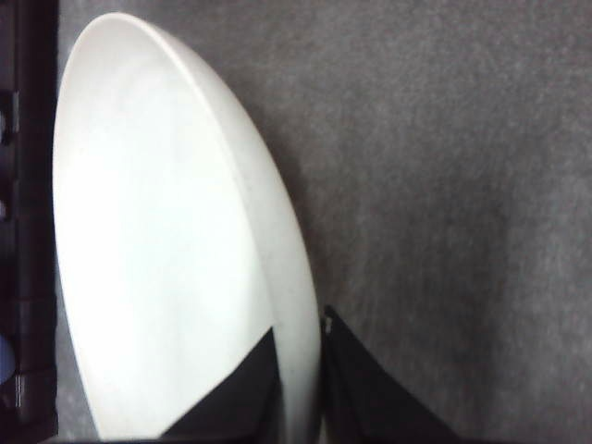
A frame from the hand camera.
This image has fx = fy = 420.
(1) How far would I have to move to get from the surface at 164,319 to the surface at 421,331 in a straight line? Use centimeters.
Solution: around 13.0 cm
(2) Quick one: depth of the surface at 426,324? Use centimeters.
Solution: around 14.1 cm
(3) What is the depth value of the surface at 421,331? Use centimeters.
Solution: around 14.3 cm
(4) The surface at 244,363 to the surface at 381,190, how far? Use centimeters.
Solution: around 8.0 cm
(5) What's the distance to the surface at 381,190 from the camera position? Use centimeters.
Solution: around 14.7 cm
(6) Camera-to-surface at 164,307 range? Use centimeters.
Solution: around 21.0 cm
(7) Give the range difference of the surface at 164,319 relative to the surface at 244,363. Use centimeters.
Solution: around 11.7 cm
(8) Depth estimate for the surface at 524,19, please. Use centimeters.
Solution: around 12.0 cm
